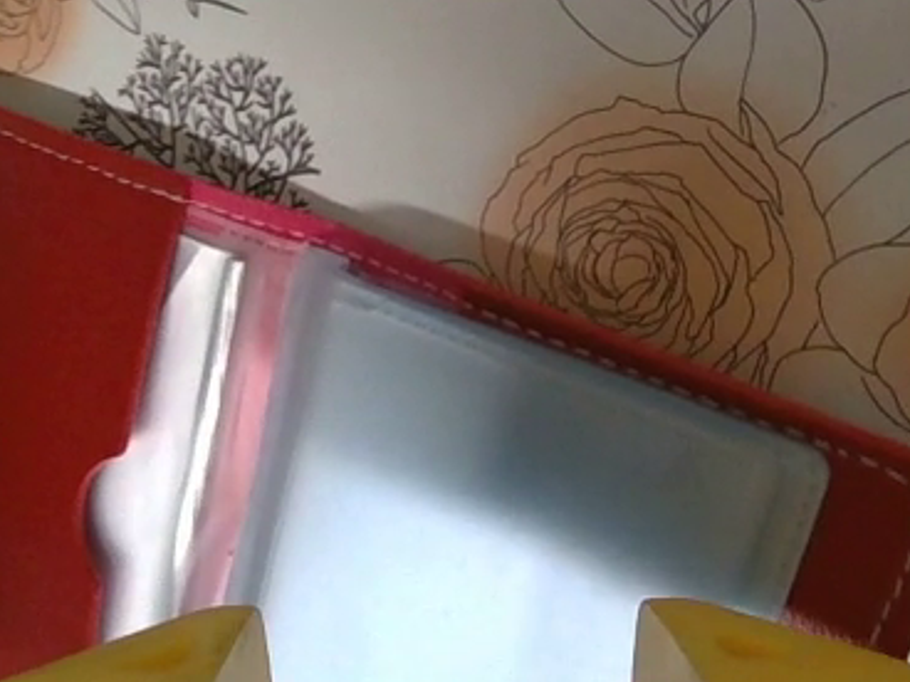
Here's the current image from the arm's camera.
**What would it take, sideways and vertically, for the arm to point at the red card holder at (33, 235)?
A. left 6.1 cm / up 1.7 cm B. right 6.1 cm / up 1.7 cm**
A

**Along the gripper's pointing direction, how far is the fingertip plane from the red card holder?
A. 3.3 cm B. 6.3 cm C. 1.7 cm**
B

